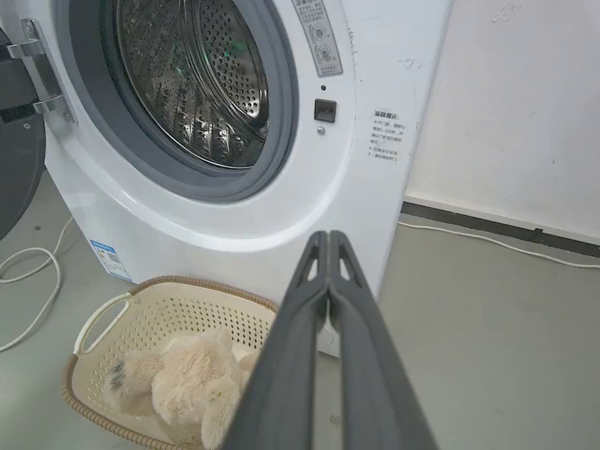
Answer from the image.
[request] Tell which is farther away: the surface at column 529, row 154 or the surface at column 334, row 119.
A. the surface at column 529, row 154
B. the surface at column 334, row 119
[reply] A.
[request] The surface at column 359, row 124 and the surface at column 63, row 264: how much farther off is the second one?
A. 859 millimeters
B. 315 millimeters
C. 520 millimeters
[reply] C.
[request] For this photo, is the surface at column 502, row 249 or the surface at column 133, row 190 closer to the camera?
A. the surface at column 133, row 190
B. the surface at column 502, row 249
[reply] A.
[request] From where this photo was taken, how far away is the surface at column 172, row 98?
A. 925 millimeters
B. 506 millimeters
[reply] B.
